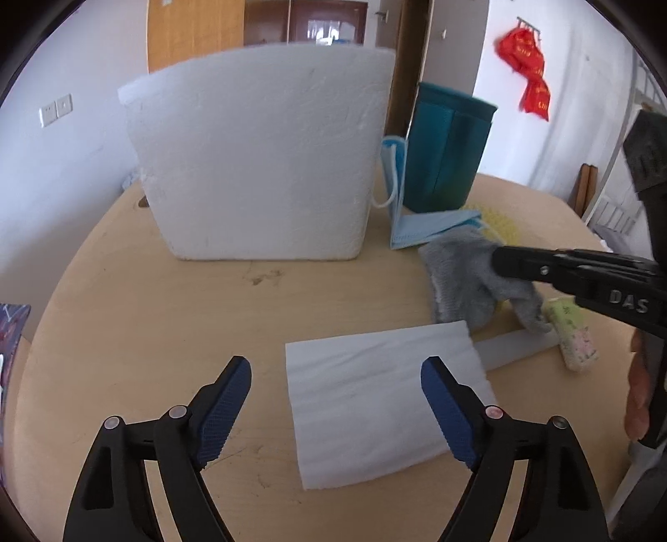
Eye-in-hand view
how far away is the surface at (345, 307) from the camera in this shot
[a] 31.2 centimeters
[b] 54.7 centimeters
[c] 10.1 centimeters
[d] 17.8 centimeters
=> d
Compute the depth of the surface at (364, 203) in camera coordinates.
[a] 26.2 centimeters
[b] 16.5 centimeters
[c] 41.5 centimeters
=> b
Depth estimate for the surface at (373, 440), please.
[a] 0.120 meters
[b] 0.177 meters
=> a
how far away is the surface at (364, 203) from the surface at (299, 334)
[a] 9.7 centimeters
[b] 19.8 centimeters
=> a
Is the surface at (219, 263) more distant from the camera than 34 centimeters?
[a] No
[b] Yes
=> a
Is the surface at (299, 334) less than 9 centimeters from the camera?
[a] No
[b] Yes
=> a
